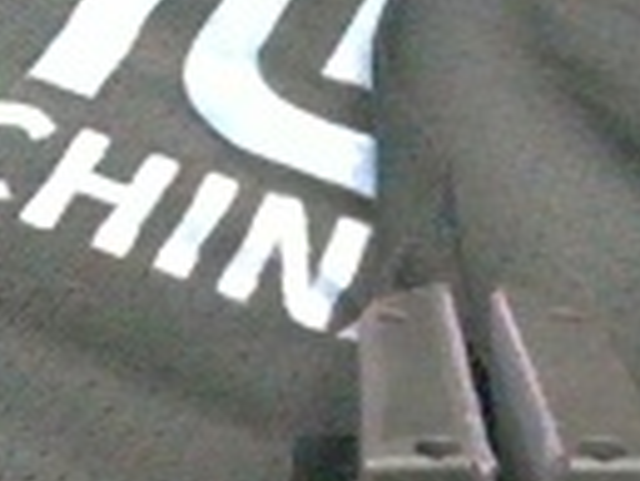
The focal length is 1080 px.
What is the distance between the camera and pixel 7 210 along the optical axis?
141 millimetres

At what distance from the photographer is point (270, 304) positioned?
13.4 centimetres

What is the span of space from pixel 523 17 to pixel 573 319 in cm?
7.7

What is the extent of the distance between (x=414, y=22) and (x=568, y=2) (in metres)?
0.025

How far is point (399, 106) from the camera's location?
0.144m

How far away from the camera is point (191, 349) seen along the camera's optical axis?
130 millimetres

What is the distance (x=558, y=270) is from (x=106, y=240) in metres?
0.057

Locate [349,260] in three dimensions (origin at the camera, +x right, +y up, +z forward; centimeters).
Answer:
(0.4, -0.3, 13.1)

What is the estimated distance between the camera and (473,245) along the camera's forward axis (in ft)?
0.410

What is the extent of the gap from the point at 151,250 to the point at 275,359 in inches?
0.88

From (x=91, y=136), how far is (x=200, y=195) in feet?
0.059

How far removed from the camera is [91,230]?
0.458ft

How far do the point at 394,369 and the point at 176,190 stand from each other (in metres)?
0.062

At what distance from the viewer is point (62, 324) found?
0.132 meters

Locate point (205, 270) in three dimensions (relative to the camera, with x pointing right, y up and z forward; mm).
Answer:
(-14, -4, 137)

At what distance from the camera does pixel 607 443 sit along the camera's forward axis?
7.8 centimetres

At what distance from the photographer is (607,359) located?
0.089 m

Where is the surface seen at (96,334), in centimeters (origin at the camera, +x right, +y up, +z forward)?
(-2.7, -1.2, 13.1)
